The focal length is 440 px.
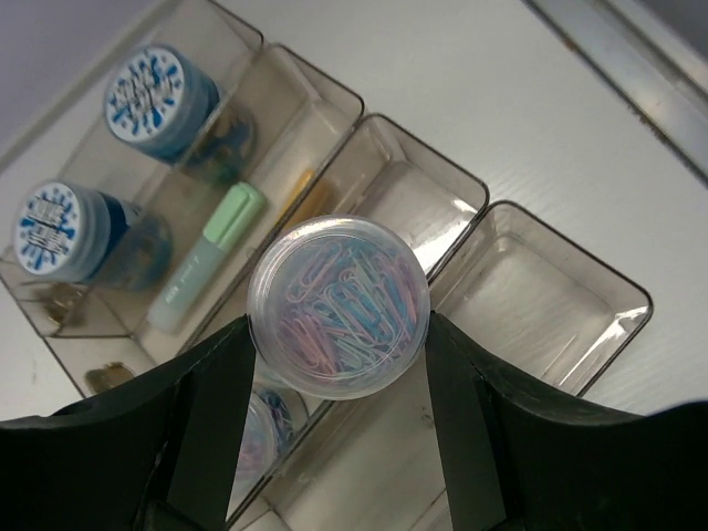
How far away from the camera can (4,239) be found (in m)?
0.388

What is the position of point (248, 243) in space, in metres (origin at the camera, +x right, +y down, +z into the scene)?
(-0.074, -0.017, 0.301)

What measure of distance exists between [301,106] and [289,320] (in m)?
0.206

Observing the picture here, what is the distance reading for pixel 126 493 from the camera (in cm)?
6.5

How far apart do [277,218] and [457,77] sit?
14.8 centimetres

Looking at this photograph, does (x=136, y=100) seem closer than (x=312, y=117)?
Yes

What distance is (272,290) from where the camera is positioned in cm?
13.9

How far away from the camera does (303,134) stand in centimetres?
30.2

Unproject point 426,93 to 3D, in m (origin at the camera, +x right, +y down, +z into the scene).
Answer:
(0.045, -0.112, 0.279)

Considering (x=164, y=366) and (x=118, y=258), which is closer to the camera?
(x=164, y=366)

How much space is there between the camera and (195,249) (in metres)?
0.295

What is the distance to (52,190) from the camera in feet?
0.886

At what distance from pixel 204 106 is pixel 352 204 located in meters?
0.105

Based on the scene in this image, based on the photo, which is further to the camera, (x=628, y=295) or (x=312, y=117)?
(x=312, y=117)

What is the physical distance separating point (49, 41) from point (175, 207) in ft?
0.752

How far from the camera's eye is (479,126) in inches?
10.38

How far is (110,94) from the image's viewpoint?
26.5cm

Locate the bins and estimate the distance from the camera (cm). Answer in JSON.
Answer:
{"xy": [620, 290], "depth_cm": 18.4}
